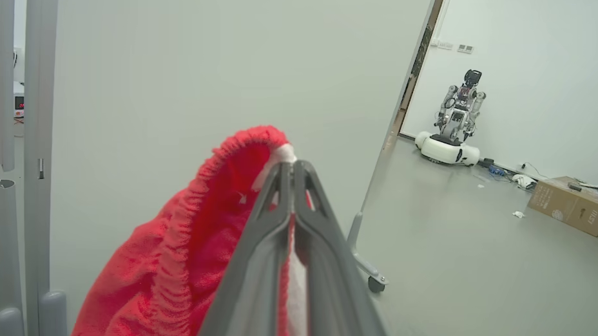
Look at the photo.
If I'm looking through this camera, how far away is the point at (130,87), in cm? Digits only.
51.8

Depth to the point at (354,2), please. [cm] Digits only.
80.3

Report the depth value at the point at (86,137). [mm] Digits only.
501

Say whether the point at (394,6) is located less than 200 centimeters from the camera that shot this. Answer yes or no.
Yes.

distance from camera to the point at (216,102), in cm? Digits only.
64.5

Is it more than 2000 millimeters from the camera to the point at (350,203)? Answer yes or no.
No.

